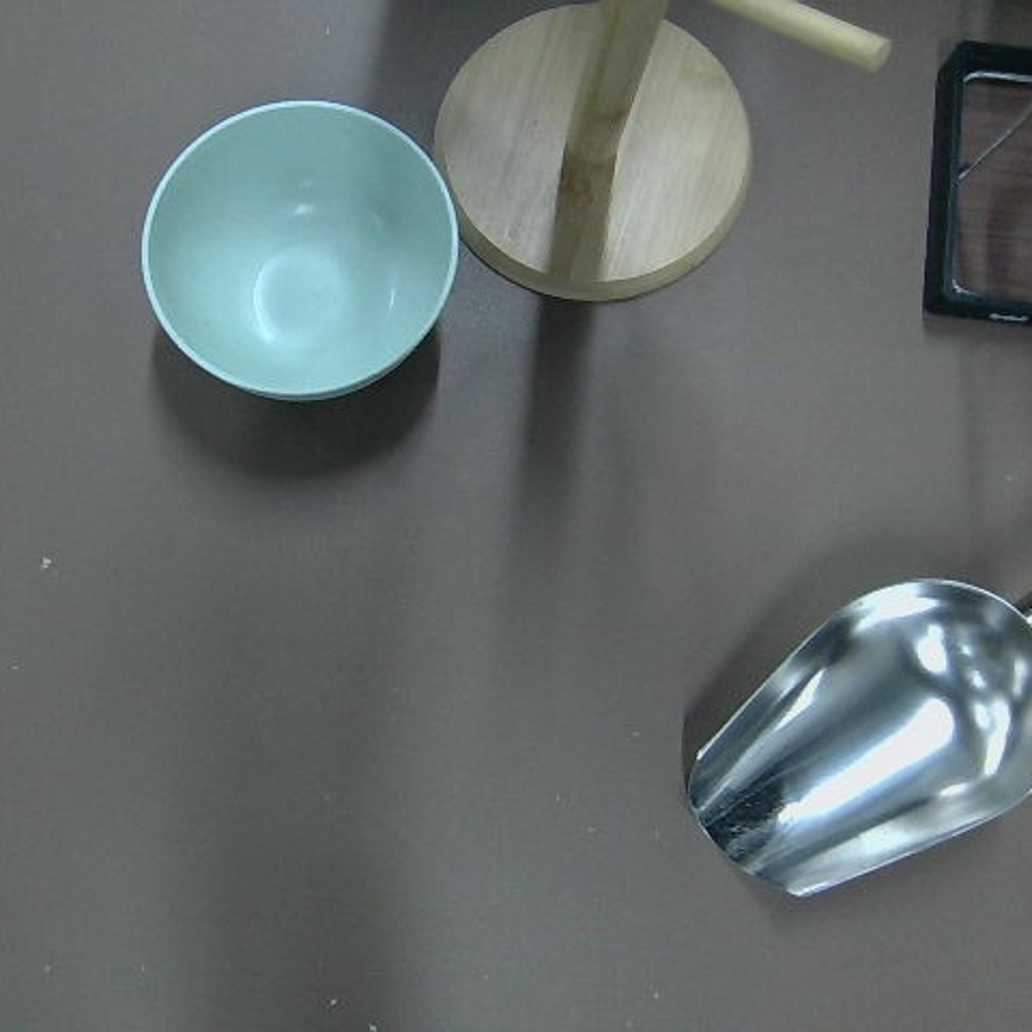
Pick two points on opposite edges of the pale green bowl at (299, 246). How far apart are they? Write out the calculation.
Real size ≈ 13.4 cm
Edge pixels: (140, 251), (459, 251)
Size in pixels = 459 - 140 = 319 px
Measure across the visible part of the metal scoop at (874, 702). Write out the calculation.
Real size ≈ 9.8 cm
Edge pixels: (836, 614), (937, 844)
Size in pixels = √((937 - 836)² + (844 - 614)²) = 251 px
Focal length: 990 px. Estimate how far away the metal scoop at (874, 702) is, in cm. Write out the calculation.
Distance from the camera = focal length · real size / size in pixels = 990 · 9.8 / 251 = 38.7 cm
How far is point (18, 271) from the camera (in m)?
0.484
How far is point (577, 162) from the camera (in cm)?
46.3
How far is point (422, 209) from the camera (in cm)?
43.4
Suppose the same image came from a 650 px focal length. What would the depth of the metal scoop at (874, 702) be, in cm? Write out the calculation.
Distance from the camera = focal length · real size / size in pixels = 650 · 9.8 / 251 = 25.4 cm
